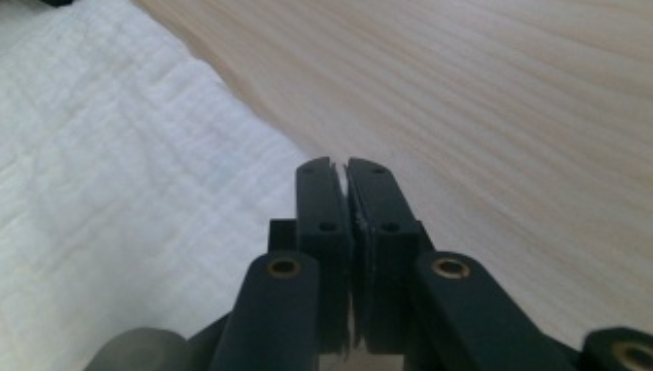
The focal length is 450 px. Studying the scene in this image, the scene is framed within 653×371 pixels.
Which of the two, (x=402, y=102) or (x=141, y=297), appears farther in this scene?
(x=402, y=102)

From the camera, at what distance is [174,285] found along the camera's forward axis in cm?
12.1

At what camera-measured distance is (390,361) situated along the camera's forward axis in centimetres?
11.3

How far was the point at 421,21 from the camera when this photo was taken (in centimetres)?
17.7

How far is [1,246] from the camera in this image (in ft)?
0.501

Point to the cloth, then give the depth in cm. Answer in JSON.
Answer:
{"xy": [50, 159], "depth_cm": 17.0}

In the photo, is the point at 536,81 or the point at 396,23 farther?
the point at 396,23

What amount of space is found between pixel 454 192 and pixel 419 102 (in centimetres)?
3.8

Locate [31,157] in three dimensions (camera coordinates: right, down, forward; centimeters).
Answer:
(-11.9, -1.1, 17.3)

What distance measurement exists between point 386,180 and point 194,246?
0.214 feet

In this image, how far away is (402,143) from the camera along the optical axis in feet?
0.485

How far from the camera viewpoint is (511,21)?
16.8 centimetres

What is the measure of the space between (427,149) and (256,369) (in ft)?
0.351

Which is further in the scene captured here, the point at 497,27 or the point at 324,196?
the point at 497,27

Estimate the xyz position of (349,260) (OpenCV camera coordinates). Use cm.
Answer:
(0.4, 1.3, 8.0)

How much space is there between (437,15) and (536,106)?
0.187 ft

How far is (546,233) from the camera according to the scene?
123 millimetres

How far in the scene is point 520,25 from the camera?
0.165 meters
